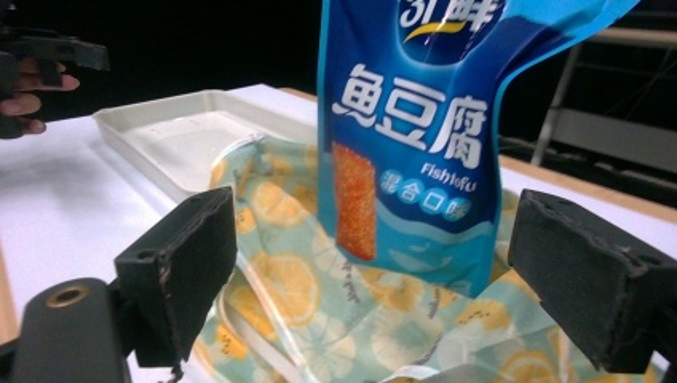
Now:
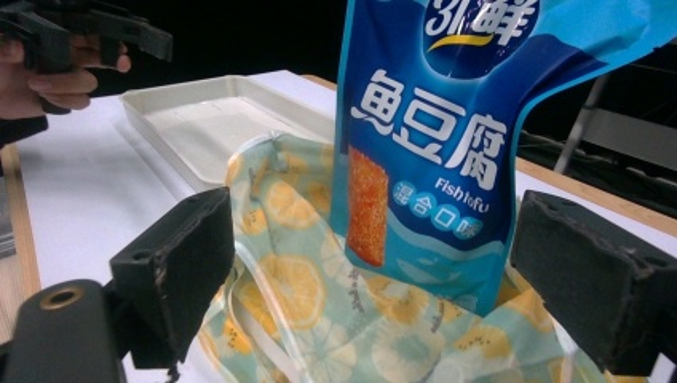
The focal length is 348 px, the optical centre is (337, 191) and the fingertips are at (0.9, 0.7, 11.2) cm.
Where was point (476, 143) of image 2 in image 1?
[458, 125]
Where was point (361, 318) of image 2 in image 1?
[358, 309]
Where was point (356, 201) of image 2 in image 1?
[344, 197]
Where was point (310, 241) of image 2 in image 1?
[300, 238]
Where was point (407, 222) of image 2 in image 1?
[397, 210]
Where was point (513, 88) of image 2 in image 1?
[488, 68]
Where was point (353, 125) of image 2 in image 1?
[336, 121]
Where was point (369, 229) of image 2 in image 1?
[359, 222]
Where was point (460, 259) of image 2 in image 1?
[451, 242]
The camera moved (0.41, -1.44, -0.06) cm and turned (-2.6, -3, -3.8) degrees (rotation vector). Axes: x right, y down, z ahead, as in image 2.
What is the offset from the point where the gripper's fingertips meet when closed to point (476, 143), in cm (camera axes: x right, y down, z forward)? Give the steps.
Same point in image 1: (458, 125)
Lens distortion: small
Corrected for the turn = (458, 125) rotated by (2.6, 3, 3.8) degrees = (485, 116)
Disparity in y = 116 − 143 = -27 px
Pixels from centre = 116 − 191 = -75 px
Depth = (focal length × move down − pixels from centre × move ahead) ÷ disparity = (348 × (-1.44) − (-75) × (-0.06)) ÷ (-27) = (-501.12 − 4.5) ÷ (-27) = -505.62 ÷ (-27) = 18.7 cm
Right of the camera = (x − centre x) × depth ÷ focal length = (476 − 337) × 18.7 ÷ 348 = 7.5 cm
Down from the camera = (y − centre y) × depth ÷ focal length = (143 − 191) × 18.7 ÷ 348 = -2.6 cm
From the fingertips = (right, down, depth) − fingertips = (7.5, -2.6, 18.7) − (0.9, 0.7, 11.2) = (6.6, -3.3, 7.5) cm
Would closing now pinch that exact spot? no
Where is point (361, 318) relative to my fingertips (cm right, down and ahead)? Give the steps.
Same point in image 1: (358, 309)
Lens distortion: small
Corrected for the turn = (358, 309) rotated by (2.6, 3, 3.8) degrees = (369, 294)
Disparity in y = 294 − 318 = -24 px
Pixels from centre = 294 − 191 = 103 px
Depth = (focal length × move down − pixels from centre × move ahead) ÷ disparity = (348 × (-1.44) − 103 × (-0.06)) ÷ (-24) = (-501.12 − (-6.18)) ÷ (-24) = -494.94 ÷ (-24) = 20.6 cm
Right of the camera = (x − centre x) × depth ÷ focal length = (361 − 337) × 20.6 ÷ 348 = 1.4 cm
Down from the camera = (y − centre y) × depth ÷ focal length = (318 − 191) × 20.6 ÷ 348 = 7.5 cm
From the fingertips = (right, down, depth) − fingertips = (1.4, 7.5, 20.6) − (0.9, 0.7, 11.2) = (0.5, 6.8, 9.4) cm
Would closing now pinch that exact spot? no
